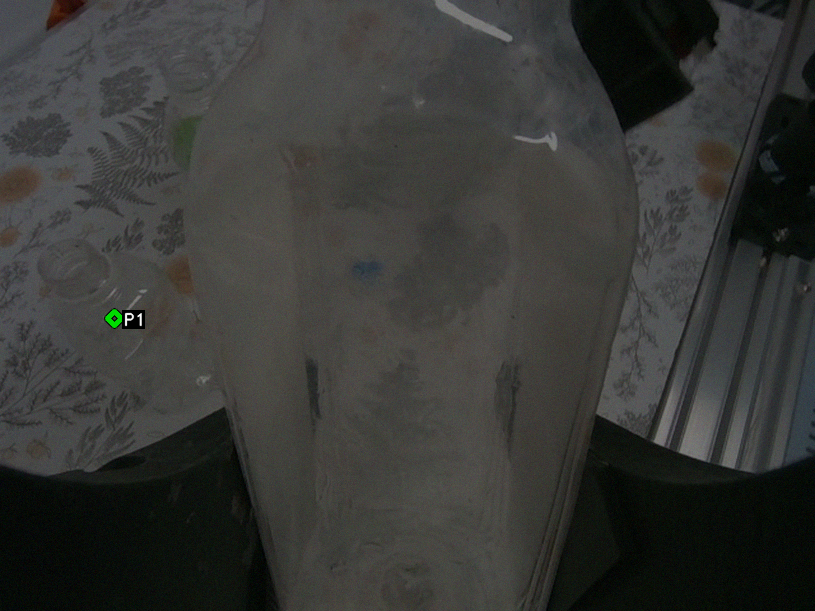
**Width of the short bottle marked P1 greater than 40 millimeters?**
yep

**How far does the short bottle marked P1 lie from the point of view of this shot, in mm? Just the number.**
259

